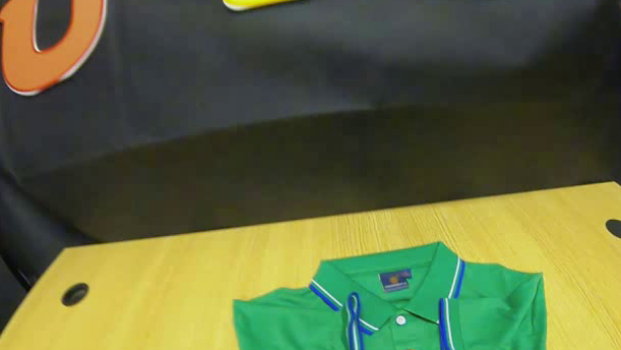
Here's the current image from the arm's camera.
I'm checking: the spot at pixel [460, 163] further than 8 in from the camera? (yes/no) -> yes
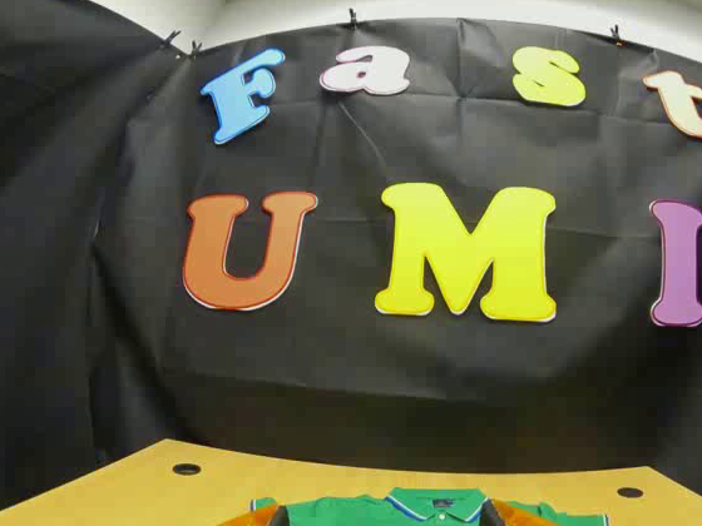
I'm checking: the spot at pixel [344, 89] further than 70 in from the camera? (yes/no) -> no
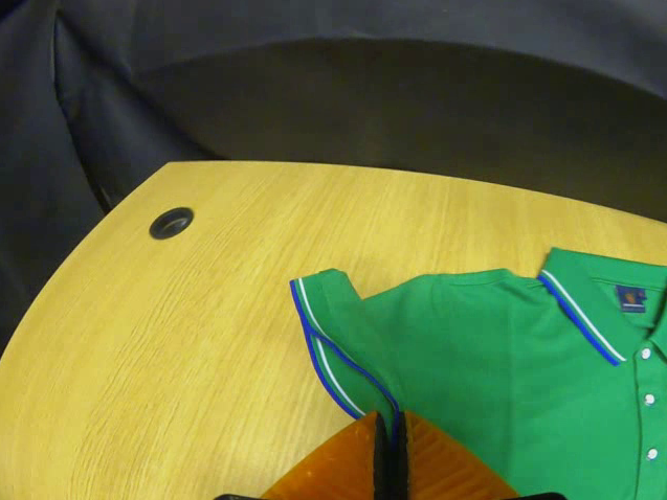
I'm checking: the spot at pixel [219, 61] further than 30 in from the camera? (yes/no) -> no
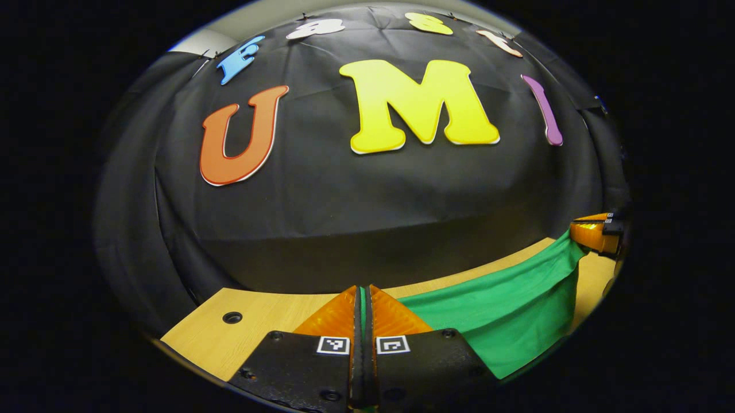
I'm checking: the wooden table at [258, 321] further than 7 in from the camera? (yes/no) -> yes
